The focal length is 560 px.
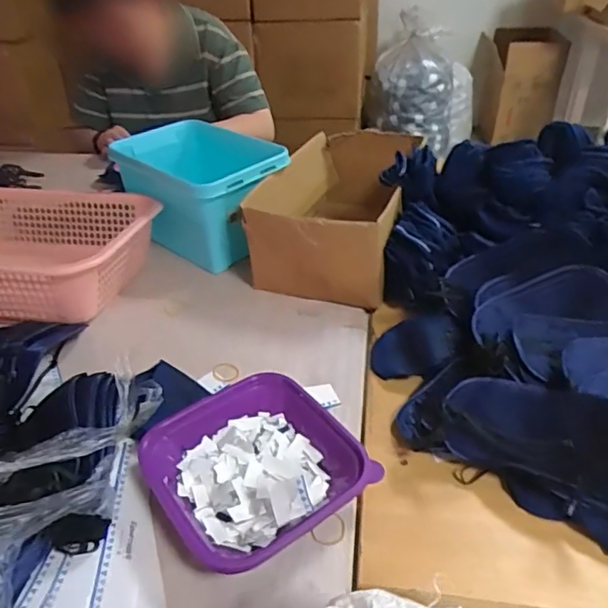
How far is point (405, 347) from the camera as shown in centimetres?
69.0

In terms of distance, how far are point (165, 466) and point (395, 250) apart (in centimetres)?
42.6

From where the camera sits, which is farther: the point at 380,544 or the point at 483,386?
the point at 483,386

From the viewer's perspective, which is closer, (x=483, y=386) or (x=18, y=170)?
(x=483, y=386)

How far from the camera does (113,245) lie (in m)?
0.738

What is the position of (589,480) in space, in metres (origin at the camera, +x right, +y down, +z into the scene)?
(0.258, 0.160, 0.512)

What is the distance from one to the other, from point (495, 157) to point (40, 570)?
75.1 centimetres

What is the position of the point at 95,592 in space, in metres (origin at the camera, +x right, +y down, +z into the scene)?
(-0.175, 0.243, 0.469)

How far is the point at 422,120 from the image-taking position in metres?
2.638

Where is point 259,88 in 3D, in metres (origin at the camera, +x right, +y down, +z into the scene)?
(-0.112, -0.543, 1.408)

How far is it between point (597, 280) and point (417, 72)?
84.99 inches

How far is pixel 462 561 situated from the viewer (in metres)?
0.498

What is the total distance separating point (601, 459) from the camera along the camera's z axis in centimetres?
50.9

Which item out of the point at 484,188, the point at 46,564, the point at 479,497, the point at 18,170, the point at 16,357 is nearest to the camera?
the point at 46,564

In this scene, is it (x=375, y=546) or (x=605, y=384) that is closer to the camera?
(x=375, y=546)

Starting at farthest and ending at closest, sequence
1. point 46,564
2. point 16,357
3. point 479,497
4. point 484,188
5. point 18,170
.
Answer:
point 18,170, point 484,188, point 16,357, point 479,497, point 46,564

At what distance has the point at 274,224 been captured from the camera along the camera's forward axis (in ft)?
2.497

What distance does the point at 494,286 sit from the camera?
70.1 cm

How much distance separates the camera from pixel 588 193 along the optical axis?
0.770 meters

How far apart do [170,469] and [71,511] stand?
10.4 cm

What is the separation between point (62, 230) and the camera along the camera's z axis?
0.958m

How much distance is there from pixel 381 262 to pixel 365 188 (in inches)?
12.17

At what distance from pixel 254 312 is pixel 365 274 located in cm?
16.4
